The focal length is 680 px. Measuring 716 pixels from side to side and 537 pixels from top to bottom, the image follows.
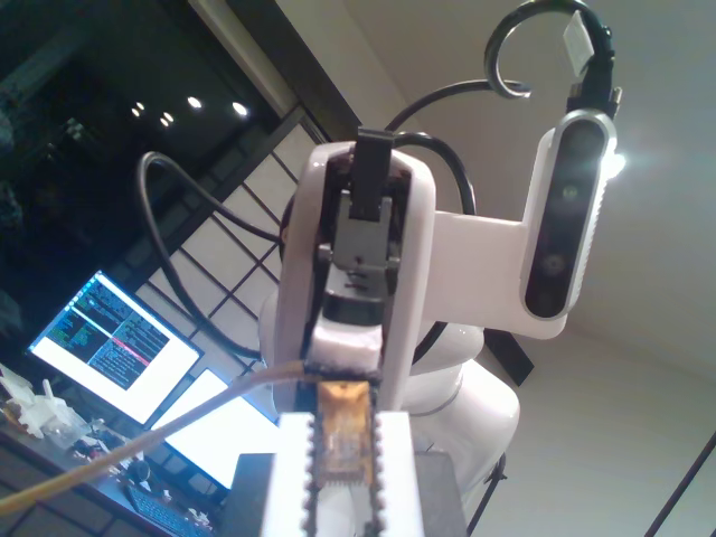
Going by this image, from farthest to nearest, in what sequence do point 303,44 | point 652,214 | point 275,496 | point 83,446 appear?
point 303,44
point 652,214
point 83,446
point 275,496

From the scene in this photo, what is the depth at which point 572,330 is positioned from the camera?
4.13m

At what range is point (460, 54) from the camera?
2.89 metres

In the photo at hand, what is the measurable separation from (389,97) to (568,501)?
7.239 ft

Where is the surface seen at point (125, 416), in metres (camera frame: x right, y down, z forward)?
(-0.908, 0.556, 2.672)

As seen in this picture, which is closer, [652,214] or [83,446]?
[83,446]

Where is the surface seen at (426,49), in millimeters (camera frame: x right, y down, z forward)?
(299, -992, 3040)

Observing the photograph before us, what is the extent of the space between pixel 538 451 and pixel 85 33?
10.151ft

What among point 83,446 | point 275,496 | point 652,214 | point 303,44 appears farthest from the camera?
point 303,44

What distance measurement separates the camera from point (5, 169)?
3064 mm

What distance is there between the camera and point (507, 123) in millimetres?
2983

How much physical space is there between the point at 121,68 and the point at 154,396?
161.0cm

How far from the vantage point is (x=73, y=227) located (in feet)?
10.56

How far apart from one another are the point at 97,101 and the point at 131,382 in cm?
141.3

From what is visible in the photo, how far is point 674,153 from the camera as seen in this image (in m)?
2.49

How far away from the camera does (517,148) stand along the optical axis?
3.06m

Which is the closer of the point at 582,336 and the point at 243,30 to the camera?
the point at 243,30

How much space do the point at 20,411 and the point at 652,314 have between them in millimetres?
2792

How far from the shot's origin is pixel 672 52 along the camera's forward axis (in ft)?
7.14

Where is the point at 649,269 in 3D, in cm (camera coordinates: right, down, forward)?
(131.1, -2.1, 310.9)

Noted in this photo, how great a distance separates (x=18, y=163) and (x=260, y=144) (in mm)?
1159

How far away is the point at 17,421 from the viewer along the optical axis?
76.98 inches

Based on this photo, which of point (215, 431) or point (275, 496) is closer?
point (275, 496)
